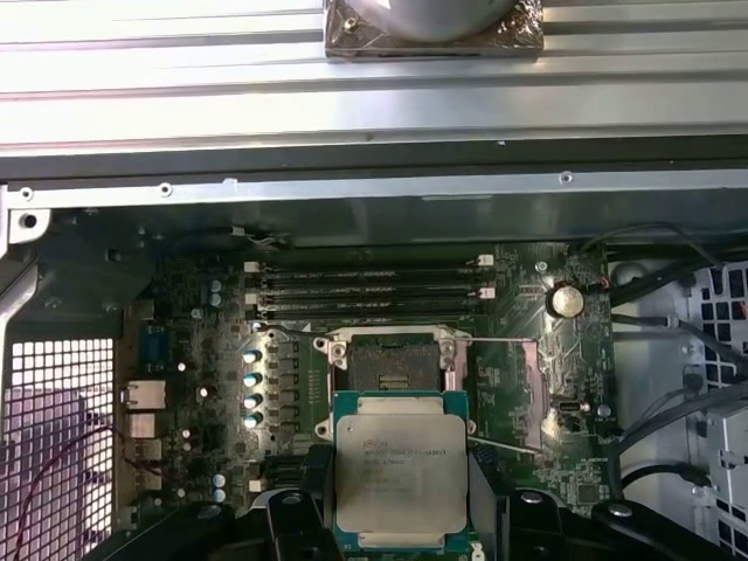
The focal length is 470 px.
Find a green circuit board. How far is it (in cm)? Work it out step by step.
Pixel: (539, 385)
Opposite edges: (165, 378), (613, 378)
Size in pixels = 613 - 165 = 448 px
Physical size ~ 28.2 cm
Distance from the camera = focal length * physical size / size in pixels = 470 * 28.2 / 448 = 29.6 cm
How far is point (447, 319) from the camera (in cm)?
30.2
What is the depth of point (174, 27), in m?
0.339
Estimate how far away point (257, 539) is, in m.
0.103
